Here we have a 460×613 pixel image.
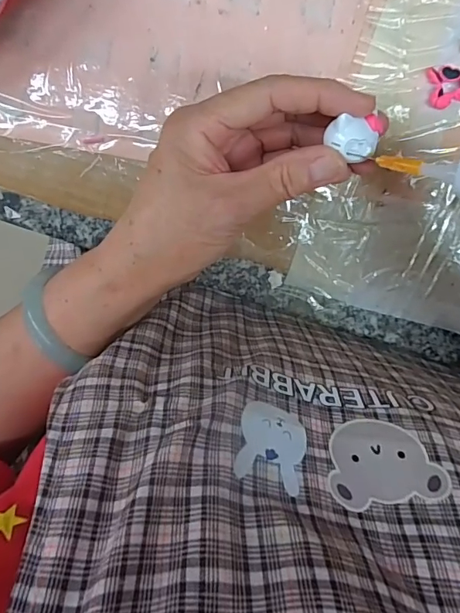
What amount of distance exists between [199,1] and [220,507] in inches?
10.55

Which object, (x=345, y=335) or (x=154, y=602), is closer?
(x=154, y=602)

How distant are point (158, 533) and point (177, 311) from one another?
0.133 metres

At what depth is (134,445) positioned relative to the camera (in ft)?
0.660

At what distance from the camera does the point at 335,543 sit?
0.189 metres

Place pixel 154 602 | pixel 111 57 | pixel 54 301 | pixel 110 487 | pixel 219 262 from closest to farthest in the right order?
pixel 154 602 < pixel 110 487 < pixel 54 301 < pixel 111 57 < pixel 219 262

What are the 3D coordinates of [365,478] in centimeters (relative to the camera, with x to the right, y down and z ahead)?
(5.8, 7.2, 21.9)

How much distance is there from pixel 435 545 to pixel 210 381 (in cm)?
11.0

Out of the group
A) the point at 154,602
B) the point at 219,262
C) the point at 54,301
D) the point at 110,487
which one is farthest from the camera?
the point at 219,262

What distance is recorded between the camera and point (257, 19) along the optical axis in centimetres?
25.3

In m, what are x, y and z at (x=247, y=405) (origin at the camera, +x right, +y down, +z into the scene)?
(0.007, 0.043, 0.222)

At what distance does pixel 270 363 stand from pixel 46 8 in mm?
250

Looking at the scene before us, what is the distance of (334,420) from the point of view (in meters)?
0.236

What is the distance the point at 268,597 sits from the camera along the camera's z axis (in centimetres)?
17.1

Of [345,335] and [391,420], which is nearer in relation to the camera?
[391,420]

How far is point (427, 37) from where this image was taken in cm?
26.0

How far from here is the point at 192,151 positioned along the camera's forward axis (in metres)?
0.188

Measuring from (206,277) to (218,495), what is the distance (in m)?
0.153

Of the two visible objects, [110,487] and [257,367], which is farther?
[257,367]

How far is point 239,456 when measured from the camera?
0.678 ft

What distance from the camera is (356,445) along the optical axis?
228mm

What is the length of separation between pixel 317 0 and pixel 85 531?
0.296m

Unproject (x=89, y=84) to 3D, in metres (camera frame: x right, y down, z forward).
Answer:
(-0.089, -0.141, 0.260)
